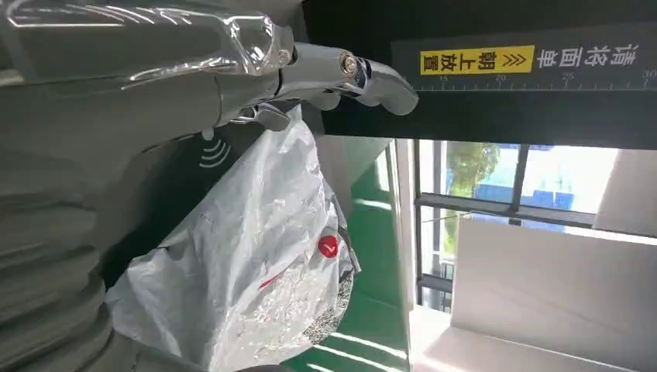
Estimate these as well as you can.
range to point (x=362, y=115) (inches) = 14.6
